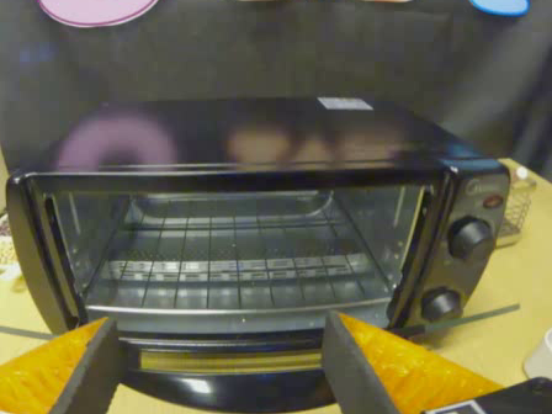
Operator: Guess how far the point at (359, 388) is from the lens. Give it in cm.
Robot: 10.7
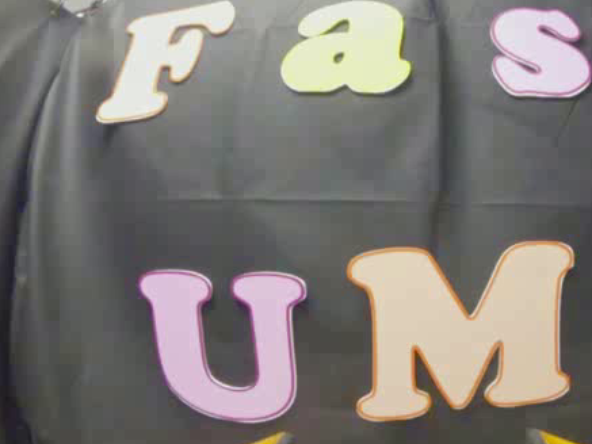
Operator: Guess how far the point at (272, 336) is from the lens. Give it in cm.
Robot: 65.6
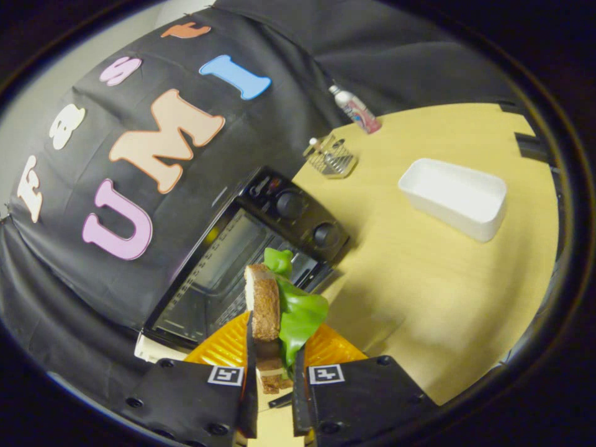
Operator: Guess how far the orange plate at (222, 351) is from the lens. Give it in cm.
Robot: 7.6
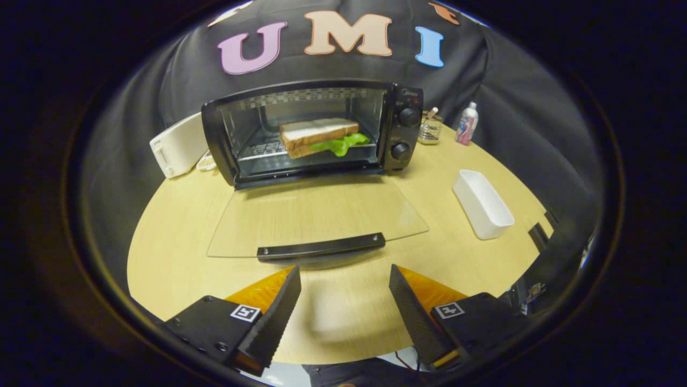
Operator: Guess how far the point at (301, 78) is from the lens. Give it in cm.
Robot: 49.4
